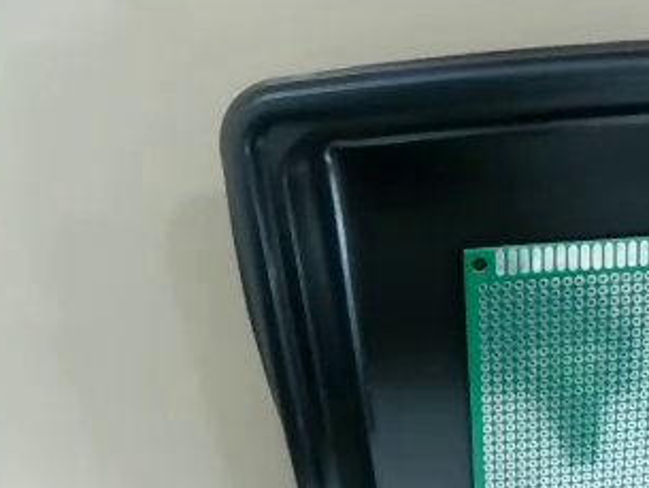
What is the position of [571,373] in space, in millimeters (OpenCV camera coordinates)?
(53, 28, 156)

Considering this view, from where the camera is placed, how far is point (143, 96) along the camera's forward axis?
0.486 ft

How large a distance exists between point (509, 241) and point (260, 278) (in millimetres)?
53

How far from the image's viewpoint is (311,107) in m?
0.12

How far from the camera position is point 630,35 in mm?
138

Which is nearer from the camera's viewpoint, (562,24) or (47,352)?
(562,24)

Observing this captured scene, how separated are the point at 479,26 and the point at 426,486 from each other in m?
0.10

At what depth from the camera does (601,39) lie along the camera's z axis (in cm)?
13.9

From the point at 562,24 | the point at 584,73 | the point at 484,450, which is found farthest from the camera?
the point at 484,450

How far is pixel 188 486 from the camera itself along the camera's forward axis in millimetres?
171

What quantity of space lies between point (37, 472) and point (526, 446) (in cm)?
11.7

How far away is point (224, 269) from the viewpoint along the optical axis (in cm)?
15.6

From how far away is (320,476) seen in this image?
136 millimetres

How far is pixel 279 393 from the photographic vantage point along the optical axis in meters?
0.13

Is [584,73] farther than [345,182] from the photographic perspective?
No

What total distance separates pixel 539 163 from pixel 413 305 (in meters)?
0.04

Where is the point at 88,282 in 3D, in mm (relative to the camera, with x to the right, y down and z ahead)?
(-51, 8, 159)

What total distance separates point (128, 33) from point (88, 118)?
1.9 centimetres

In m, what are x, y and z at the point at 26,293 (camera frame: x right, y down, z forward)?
(-0.066, 0.010, 0.161)

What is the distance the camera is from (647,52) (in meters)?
0.11

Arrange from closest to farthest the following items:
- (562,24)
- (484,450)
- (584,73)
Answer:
1. (584,73)
2. (562,24)
3. (484,450)

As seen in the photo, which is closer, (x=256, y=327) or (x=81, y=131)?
(x=256, y=327)

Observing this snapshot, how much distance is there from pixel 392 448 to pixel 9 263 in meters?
0.09
